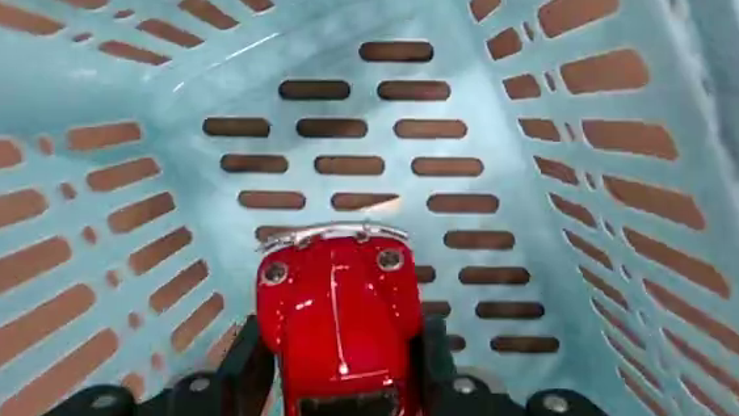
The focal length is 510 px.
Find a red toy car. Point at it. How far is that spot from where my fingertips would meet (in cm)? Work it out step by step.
Where the fingertips would meet: at (348, 340), depth ≈ 15.6 cm
Red toy car: at (339, 315), depth ≈ 12.5 cm
Forward = object depth − fingertip depth = 12.5 − 15.6 = -3.1 cm
Right of the fingertips ≈ -0.1 cm
Down from the fingertips ≈ -1.6 cm
Straight-line distance = √(forward² + right² + down²) = √((-3.1)² + (-0.1)² + (-1.6)²) = 3.5 cm
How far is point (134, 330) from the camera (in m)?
0.20
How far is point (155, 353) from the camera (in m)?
0.20
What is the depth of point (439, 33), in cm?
25.7
